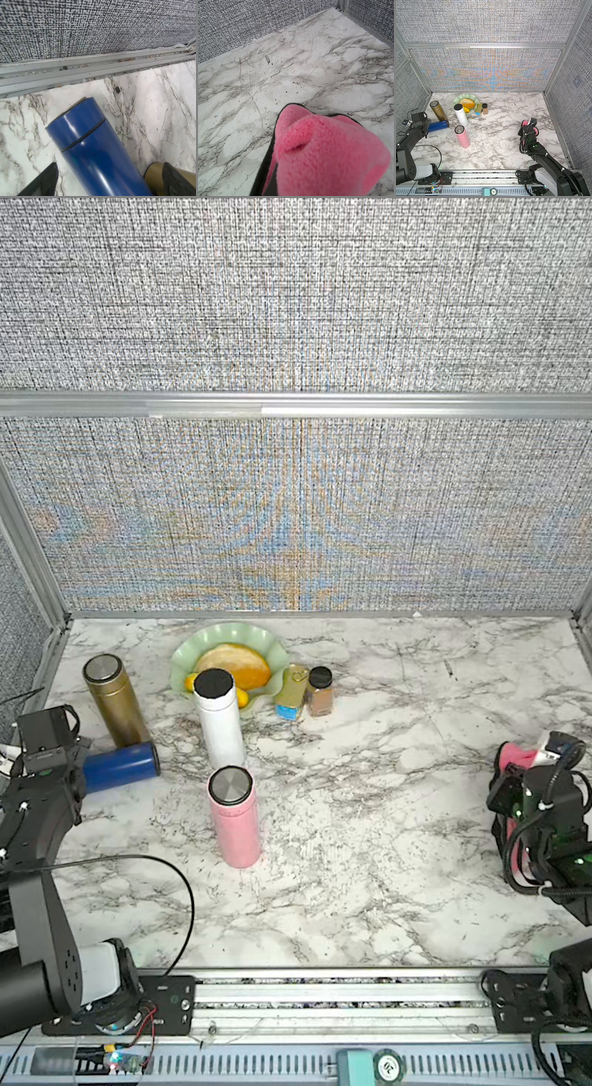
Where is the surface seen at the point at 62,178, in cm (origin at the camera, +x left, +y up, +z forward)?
(4.4, -9.6, 15.3)

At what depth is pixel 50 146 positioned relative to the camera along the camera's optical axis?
0.515 feet

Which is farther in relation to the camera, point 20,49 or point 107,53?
point 107,53

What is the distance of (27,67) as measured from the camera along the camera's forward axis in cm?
21.4

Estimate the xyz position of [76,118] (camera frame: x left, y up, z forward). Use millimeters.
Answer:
(20, -19, 118)

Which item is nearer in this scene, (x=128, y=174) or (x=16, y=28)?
(x=128, y=174)

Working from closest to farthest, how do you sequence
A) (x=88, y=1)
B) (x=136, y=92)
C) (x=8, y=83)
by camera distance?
1. (x=88, y=1)
2. (x=8, y=83)
3. (x=136, y=92)

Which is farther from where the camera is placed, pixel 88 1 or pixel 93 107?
pixel 88 1

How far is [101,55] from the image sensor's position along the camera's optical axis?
0.276 metres

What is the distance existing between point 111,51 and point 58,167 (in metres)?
0.245

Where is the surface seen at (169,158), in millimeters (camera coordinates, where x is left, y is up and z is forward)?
(-142, -112, 221)

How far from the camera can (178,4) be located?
0.650 ft

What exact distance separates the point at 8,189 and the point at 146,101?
0.232 m

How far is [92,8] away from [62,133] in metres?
0.151

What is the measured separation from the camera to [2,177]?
0.444 feet

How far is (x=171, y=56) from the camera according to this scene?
1.128ft

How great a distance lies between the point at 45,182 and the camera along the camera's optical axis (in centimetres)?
7.7

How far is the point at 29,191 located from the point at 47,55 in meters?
0.206

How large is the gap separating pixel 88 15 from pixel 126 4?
55 mm

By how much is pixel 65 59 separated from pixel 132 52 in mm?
176

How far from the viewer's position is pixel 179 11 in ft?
0.712

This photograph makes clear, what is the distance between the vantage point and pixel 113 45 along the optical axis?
262mm

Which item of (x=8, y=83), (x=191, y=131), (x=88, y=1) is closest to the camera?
(x=88, y=1)
